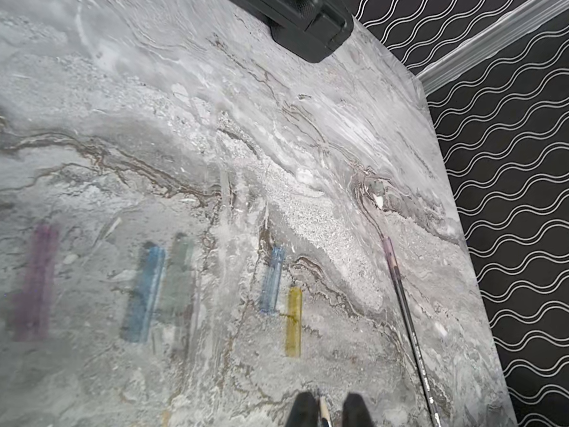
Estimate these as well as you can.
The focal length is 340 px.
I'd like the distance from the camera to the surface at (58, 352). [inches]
It's 6.3 inches away.

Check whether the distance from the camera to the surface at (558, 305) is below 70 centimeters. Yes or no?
Yes

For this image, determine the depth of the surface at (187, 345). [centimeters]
19.5 centimeters.

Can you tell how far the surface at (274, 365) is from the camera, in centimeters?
It's about 22.6 centimeters away.

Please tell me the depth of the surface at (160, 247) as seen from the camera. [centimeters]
Roughly 20.3 centimeters from the viewpoint.

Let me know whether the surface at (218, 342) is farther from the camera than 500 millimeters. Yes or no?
No

